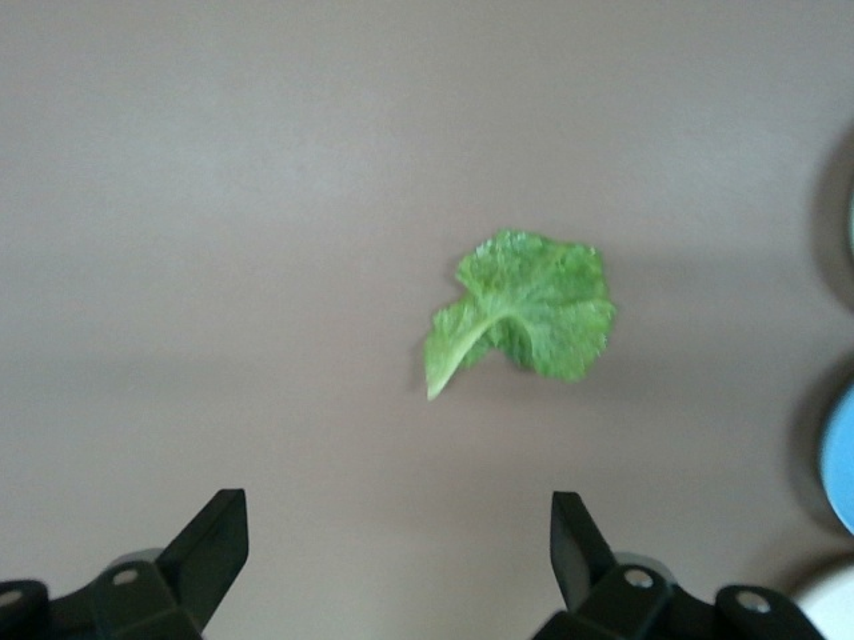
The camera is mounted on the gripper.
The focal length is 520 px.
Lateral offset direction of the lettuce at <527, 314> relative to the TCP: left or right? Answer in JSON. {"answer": "right"}
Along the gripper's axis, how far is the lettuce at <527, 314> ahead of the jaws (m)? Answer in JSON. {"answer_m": 0.244}
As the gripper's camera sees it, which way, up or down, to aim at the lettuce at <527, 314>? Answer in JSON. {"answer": "up"}
